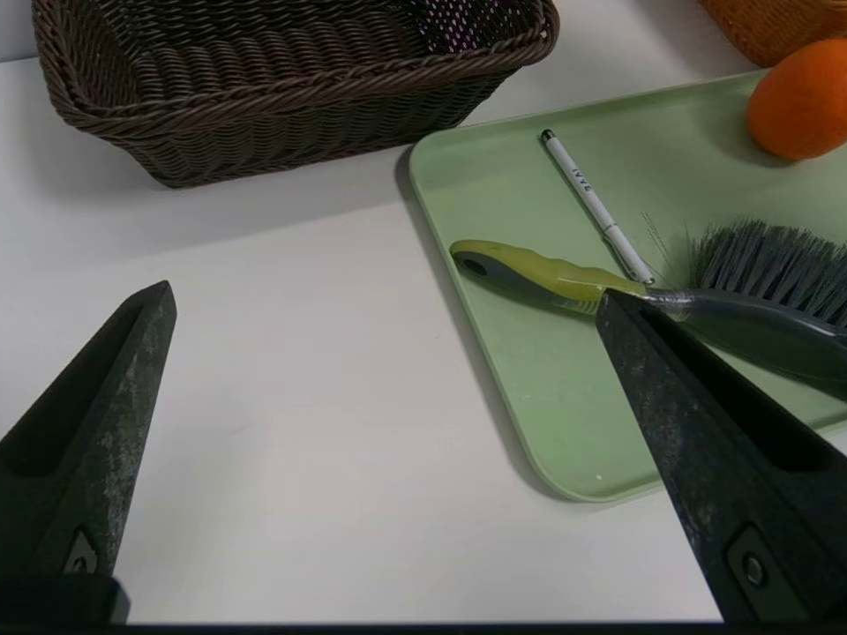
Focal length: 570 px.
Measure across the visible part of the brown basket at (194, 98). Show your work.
Actual size ≈ 26.5 cm
Opposite edges: (49, 93), (490, 93)
Size in the image = 490 - 49 = 441 px
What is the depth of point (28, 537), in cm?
6.4
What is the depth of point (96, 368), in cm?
9.2
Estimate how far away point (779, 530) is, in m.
0.071
